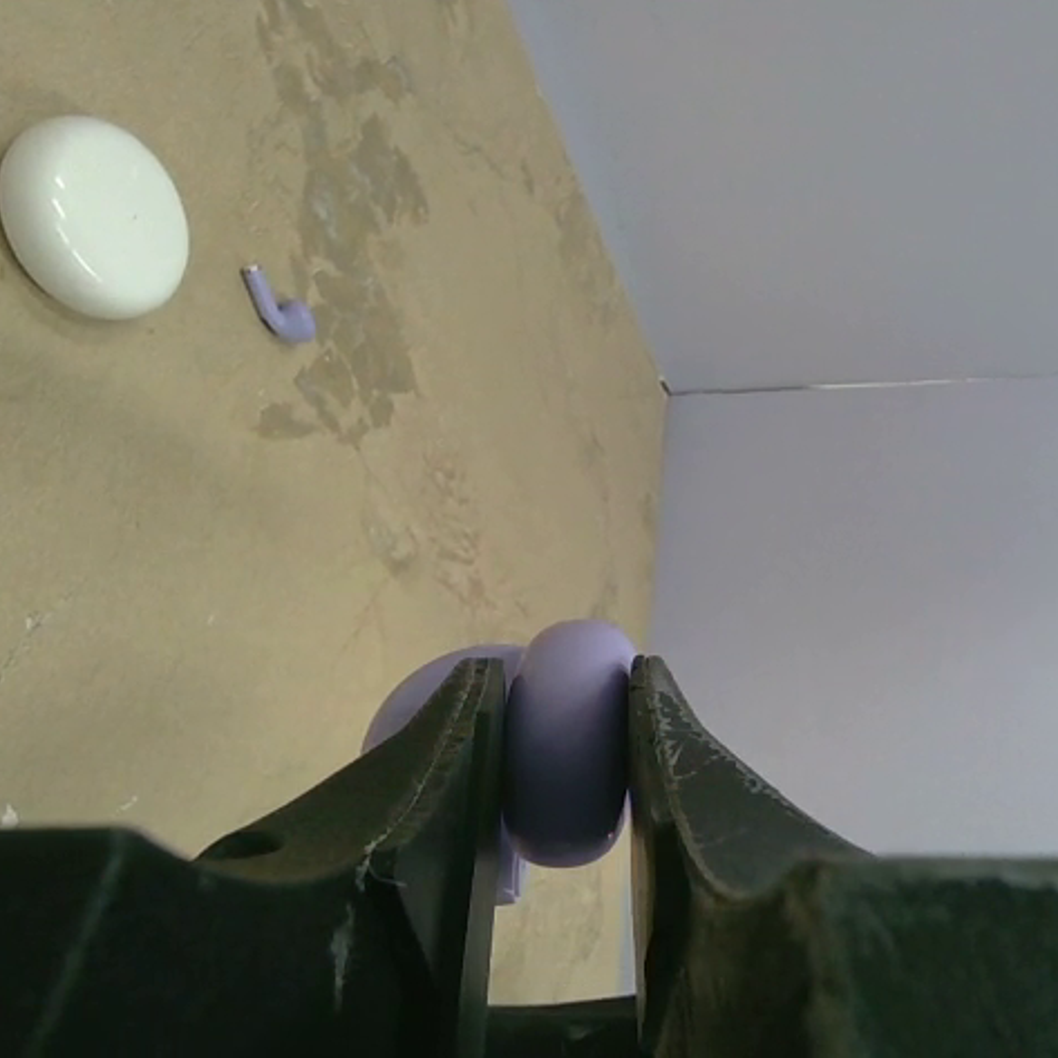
What width must the gripper clear to close on the closed white case @ (95, 215), in cm? Roughly is fine. -> 5
In this image, which is closer: the closed white case @ (95, 215) or the lilac case @ (569, 741)? -> lilac case
